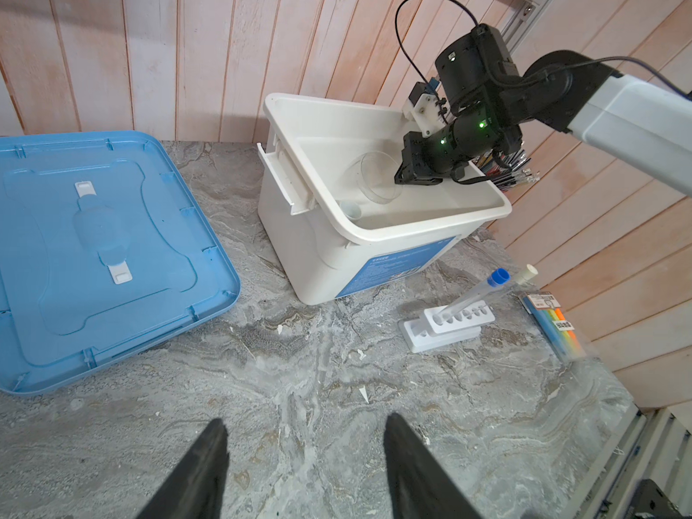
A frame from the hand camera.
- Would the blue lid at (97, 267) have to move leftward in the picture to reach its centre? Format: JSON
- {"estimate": "no"}
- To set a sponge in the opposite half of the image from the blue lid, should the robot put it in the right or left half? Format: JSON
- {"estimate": "right"}
